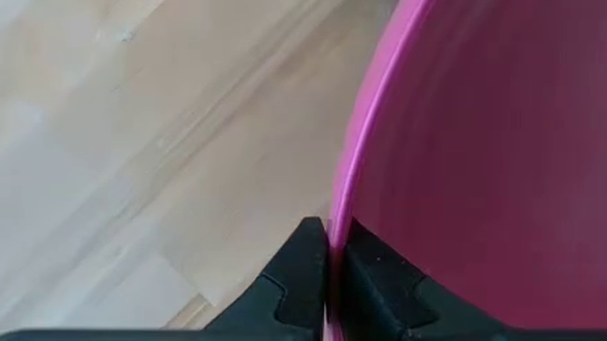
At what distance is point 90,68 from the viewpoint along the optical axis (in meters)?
0.227

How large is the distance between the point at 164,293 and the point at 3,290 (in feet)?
0.277

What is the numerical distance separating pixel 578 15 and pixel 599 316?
0.366 feet

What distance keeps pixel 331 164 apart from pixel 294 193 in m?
0.026

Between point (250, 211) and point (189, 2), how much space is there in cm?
11.4

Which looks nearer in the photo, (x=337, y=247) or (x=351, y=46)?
(x=337, y=247)

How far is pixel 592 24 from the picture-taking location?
4.89 inches

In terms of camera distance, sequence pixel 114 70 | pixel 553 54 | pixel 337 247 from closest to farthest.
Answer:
pixel 337 247 → pixel 553 54 → pixel 114 70

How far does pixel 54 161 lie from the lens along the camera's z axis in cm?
23.0

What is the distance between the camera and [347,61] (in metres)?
0.240

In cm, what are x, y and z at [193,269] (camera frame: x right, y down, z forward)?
(-6.0, 5.4, 24.3)

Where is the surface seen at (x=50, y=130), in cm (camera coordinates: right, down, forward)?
(-13.1, -2.1, 22.8)

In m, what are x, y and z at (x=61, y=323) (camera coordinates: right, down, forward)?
(-0.131, 0.083, 0.238)

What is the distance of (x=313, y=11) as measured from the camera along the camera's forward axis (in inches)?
9.26

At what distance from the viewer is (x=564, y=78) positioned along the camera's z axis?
129mm

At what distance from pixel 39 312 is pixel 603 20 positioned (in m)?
0.277

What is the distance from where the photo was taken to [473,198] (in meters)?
0.134

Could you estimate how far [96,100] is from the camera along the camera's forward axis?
0.228 meters

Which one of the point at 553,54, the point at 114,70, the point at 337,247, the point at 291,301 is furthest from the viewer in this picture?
the point at 114,70

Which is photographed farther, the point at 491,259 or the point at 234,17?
the point at 234,17

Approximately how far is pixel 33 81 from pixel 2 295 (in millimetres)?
115

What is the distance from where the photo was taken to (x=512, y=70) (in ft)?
0.404

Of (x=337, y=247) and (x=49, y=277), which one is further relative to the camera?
(x=49, y=277)
